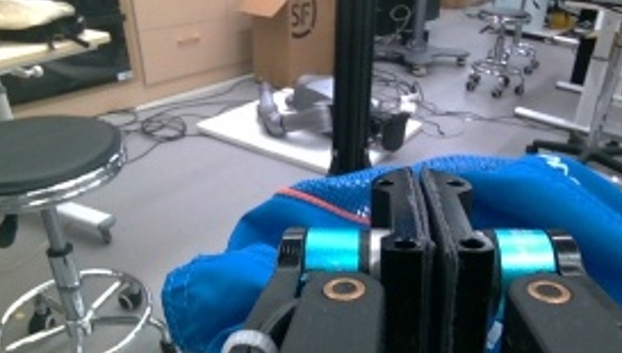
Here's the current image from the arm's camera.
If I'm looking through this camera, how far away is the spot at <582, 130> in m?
2.38 m

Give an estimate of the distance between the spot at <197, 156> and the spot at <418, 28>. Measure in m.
2.03 m

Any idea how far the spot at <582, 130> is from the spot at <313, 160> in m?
1.41 m

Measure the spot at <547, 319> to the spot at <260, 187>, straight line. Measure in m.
1.90 m

